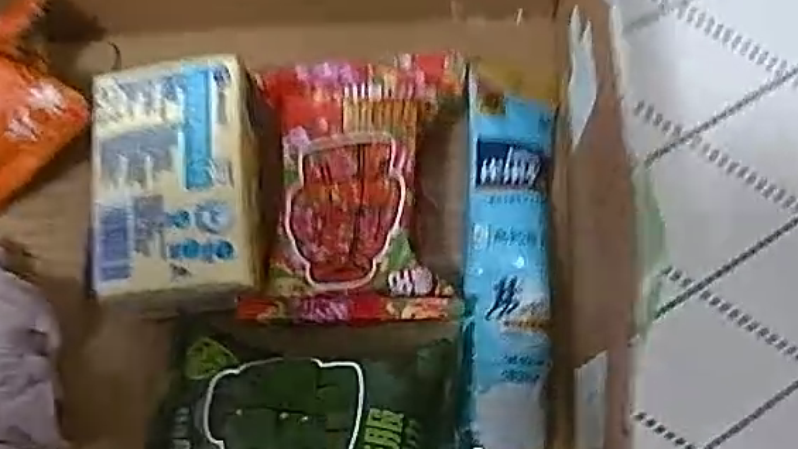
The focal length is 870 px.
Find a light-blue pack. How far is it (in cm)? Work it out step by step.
Position in the image: (510, 274)
Opposite edges: (459, 283), (551, 284)
Apparent span = √((551 − 459)² + (284 − 283)²) = 92 px
Physical span ≈ 3.4 cm
Depth = focal length × physical span / apparent span = 870 × 3.4 / 92 = 32.2 cm
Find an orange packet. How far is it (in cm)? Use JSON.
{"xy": [2, 113], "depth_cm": 32.5}
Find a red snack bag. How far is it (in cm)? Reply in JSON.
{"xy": [353, 196], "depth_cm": 32.9}
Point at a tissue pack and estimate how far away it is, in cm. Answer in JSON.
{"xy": [170, 182], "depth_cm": 31.8}
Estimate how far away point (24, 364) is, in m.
0.310
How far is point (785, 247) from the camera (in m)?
0.358
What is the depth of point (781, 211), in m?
0.362
